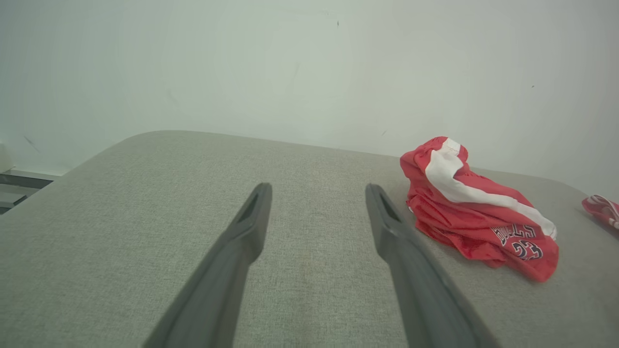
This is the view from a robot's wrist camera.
The true length of the garment at column 476, row 213, not its pixel size, is 20.5cm.
